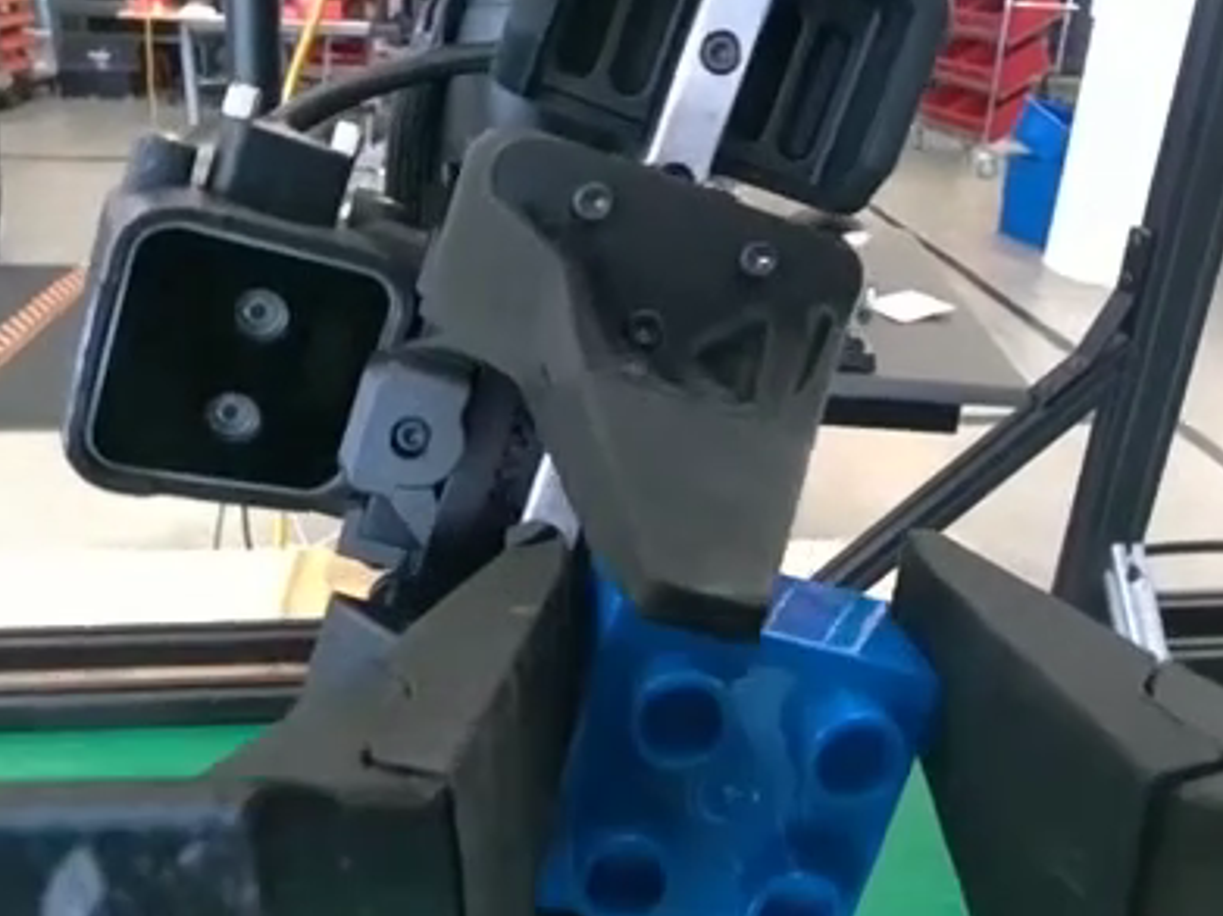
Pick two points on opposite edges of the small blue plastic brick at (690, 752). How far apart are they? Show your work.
Physical size ≈ 3.0 cm
Edges: (577, 732), (897, 791)
Apparent size = √((897 − 577)² + (791 − 732)²) = 325 px
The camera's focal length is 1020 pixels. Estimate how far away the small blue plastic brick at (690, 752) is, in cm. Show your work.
Distance = focal length × physical size / apparent size = 1020 × 3.0 / 325 = 9.4 cm
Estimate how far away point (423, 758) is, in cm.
6.1
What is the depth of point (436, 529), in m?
0.176
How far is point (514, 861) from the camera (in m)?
0.081
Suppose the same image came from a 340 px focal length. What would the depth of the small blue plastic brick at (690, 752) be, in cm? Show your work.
Distance = focal length × physical size / apparent size = 340 × 3.0 / 325 = 3.1 cm
